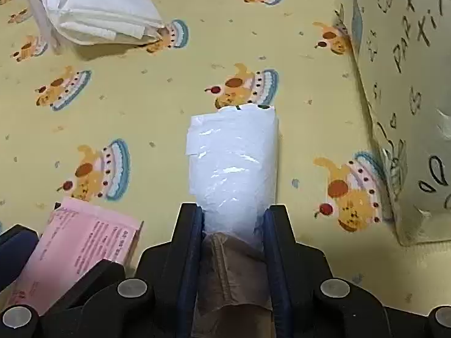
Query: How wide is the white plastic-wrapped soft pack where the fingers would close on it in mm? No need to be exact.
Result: 31
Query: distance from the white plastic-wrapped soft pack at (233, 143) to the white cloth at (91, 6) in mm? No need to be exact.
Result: 140
